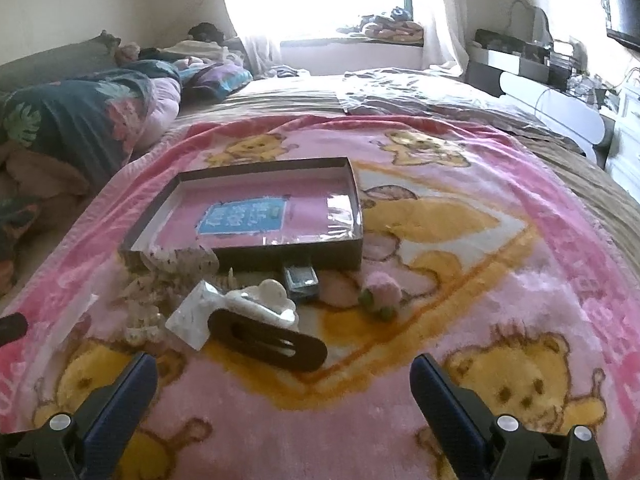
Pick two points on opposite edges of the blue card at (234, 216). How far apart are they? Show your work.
True span ≈ 12.2 cm
Opposite edges: (201, 220), (284, 212)
Span in pixels = √((284 − 201)² + (220 − 212)²) = 83 px
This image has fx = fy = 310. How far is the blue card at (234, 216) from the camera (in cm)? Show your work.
Distance = focal length × true span ÷ span in pixels = 310 × 12.2 ÷ 83 = 45.6 cm
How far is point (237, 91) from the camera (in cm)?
136.3
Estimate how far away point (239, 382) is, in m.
0.24
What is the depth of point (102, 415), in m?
0.07
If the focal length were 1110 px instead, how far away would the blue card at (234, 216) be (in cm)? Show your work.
Distance = focal length × true span ÷ span in pixels = 1110 × 12.2 ÷ 83 = 163.2 cm
